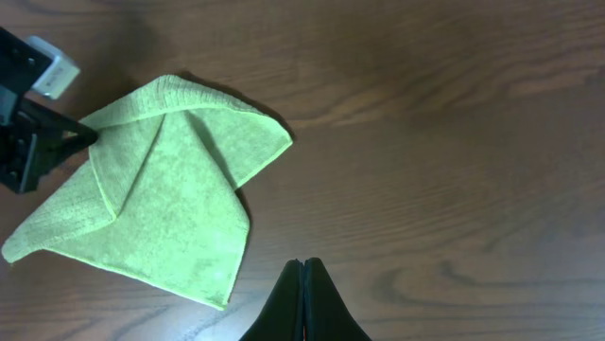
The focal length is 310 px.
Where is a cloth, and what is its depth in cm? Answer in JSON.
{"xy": [144, 216], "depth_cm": 36.8}
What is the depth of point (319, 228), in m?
0.36
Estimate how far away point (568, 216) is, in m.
0.36
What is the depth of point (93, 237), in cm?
36.6
